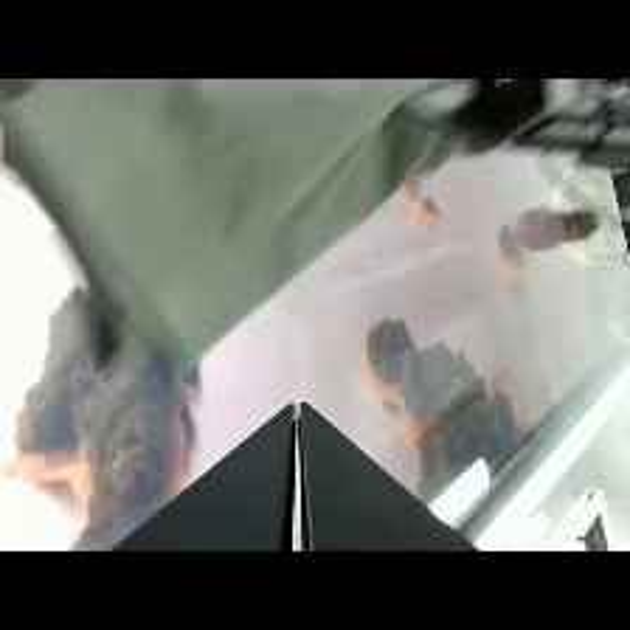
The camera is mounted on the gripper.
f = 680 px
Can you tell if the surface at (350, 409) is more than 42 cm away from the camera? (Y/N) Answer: Y
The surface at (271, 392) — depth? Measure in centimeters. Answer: ~53.5 cm
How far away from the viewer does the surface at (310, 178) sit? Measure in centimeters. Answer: ~58.0 cm
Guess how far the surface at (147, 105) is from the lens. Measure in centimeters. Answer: ~46.3 cm
